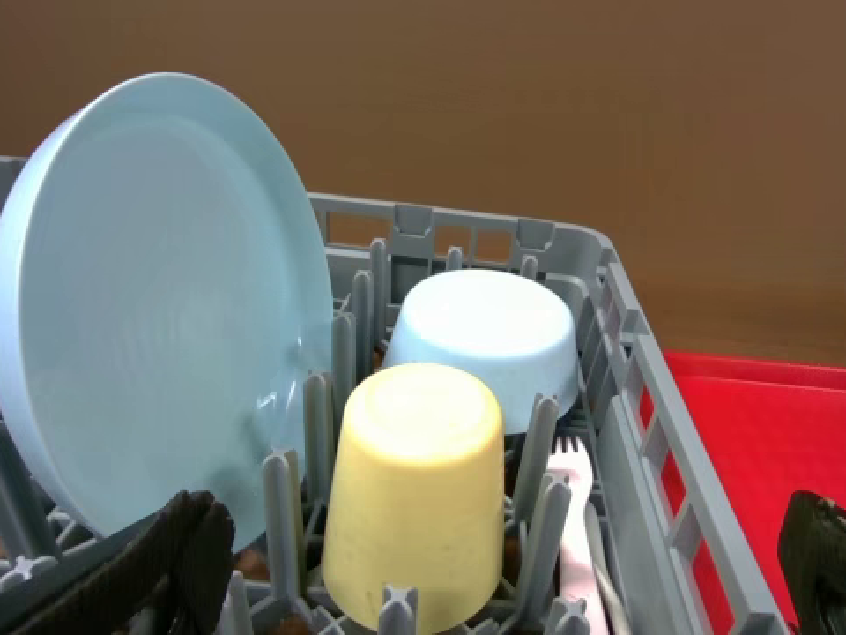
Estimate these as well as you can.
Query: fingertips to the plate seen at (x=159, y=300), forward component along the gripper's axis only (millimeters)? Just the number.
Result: 134
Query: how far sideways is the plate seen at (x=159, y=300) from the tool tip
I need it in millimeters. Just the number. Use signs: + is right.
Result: -137
